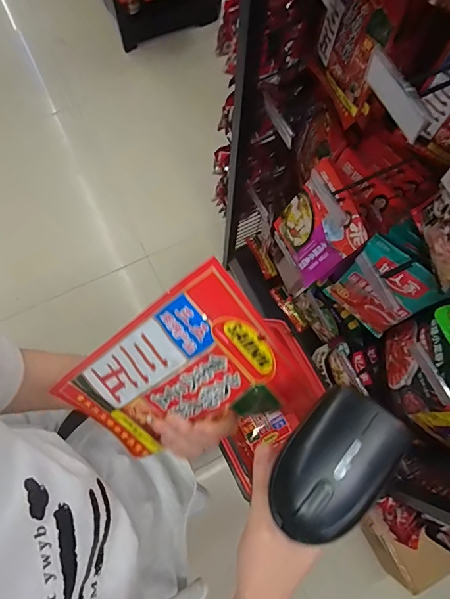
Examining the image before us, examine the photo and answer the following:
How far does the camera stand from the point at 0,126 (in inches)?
65.14

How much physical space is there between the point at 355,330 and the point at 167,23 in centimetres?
176.8

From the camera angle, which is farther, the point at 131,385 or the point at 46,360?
the point at 46,360

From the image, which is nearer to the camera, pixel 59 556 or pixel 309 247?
pixel 59 556

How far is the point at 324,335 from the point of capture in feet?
3.684

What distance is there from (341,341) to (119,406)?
78.0 cm

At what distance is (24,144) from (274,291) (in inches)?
50.32

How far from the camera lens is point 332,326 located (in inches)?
41.26

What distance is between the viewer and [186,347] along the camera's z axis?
0.326 metres

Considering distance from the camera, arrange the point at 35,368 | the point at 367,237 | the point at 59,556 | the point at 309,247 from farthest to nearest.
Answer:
the point at 309,247
the point at 367,237
the point at 35,368
the point at 59,556

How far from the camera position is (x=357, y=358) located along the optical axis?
96.2cm

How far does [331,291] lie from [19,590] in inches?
29.84

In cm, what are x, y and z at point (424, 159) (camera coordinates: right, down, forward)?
(34.6, -24.3, 67.8)

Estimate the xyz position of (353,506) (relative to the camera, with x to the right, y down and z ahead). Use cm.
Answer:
(8.1, 13.1, 24.8)

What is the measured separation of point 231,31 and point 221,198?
0.520m

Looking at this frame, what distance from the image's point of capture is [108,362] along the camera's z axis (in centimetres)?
35.7

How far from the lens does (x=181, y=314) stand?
1.043 ft

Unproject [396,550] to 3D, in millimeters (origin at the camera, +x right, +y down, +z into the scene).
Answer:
(520, 764, 1188)

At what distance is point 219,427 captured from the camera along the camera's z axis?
358mm

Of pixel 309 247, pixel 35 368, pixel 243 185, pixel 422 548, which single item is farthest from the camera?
pixel 422 548

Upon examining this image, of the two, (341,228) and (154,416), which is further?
(341,228)

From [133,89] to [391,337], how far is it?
5.601 feet

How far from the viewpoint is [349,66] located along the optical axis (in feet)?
1.975
